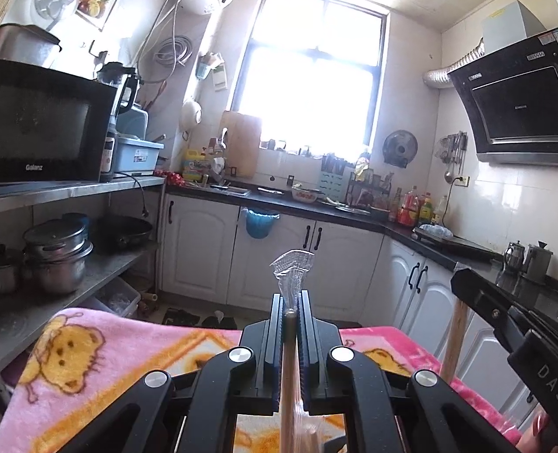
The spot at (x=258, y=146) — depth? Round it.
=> 192 cm.
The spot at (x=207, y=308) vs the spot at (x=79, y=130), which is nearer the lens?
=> The spot at (x=79, y=130).
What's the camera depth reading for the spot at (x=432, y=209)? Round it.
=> 171 cm.
